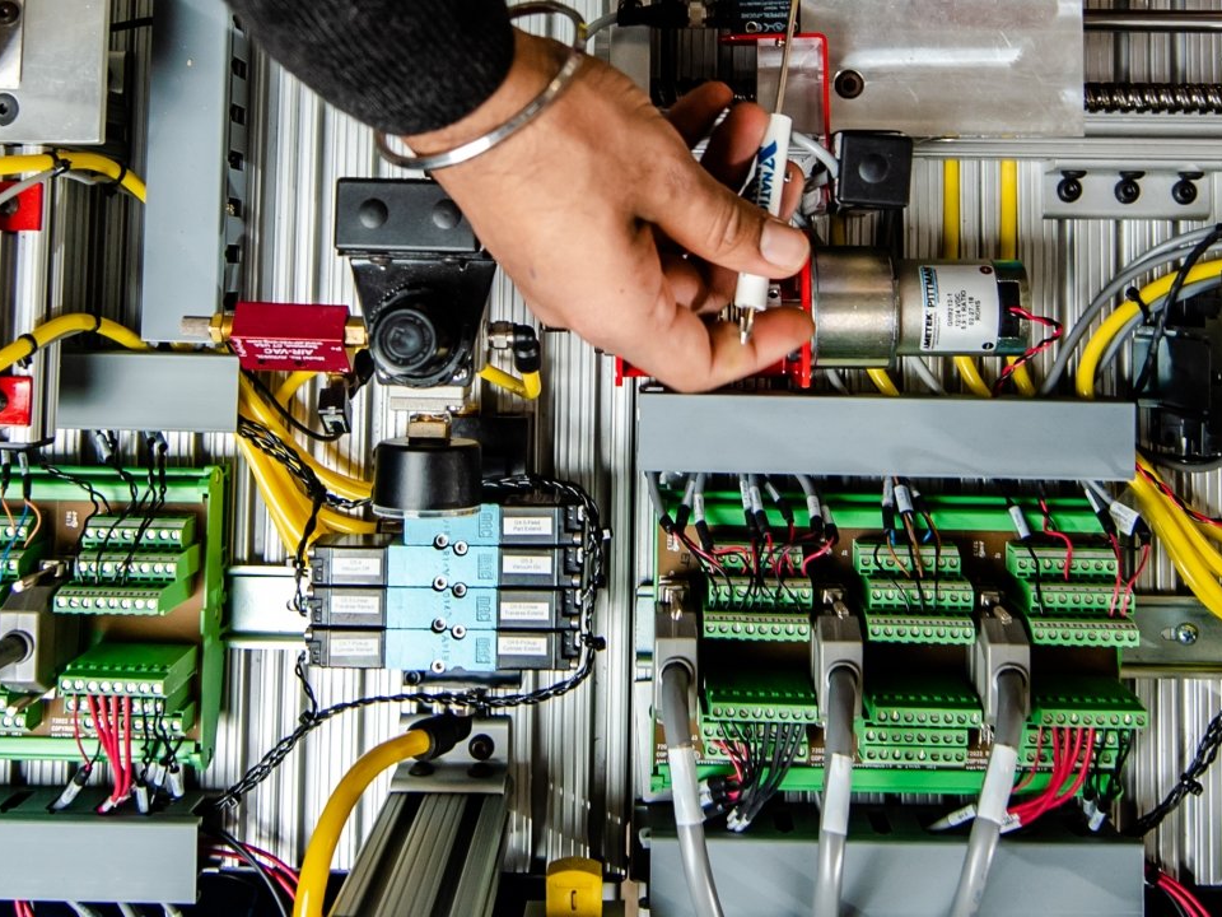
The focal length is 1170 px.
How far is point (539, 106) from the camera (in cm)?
31.3
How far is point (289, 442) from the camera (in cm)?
48.0
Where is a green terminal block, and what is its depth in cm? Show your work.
Pixel: (131, 671)
Endpoints: (57, 678), (196, 668)
Apparent size = √((196 − 57)² + (678 − 668)²) = 139 px
Actual size ≈ 5.5 cm
Distance from the camera = focal length × actual size / apparent size = 1170 × 5.5 / 139 = 46.3 cm
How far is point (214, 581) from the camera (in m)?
0.490
